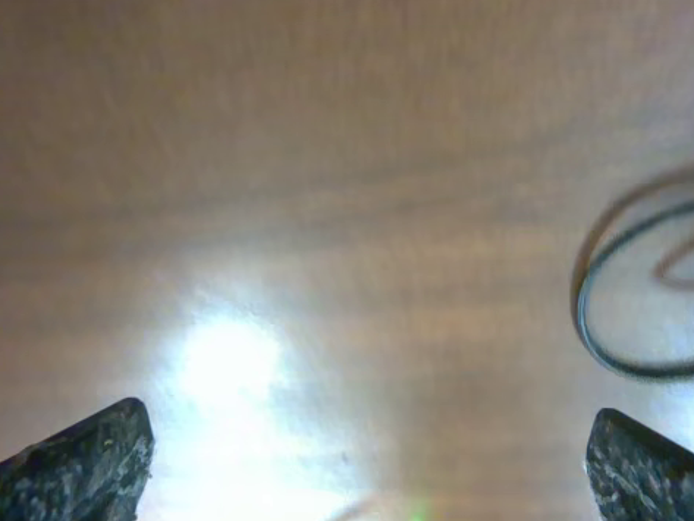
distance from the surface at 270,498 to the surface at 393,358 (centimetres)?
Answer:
19.0 centimetres.
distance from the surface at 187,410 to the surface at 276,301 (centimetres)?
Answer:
13.3 centimetres.
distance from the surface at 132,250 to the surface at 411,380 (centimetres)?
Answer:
20.3 centimetres.
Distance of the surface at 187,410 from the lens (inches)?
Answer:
14.8 inches.
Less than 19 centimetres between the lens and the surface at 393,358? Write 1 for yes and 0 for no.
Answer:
0
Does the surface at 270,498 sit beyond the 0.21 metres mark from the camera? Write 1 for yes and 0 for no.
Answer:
1
